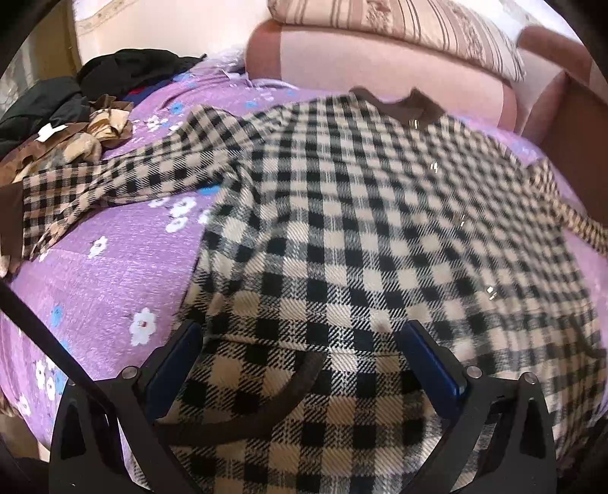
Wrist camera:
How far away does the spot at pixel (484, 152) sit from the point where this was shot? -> Around 0.280 m.
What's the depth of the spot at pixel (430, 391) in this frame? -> Around 0.071 m.
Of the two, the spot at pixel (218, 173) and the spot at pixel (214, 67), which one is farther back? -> The spot at pixel (214, 67).
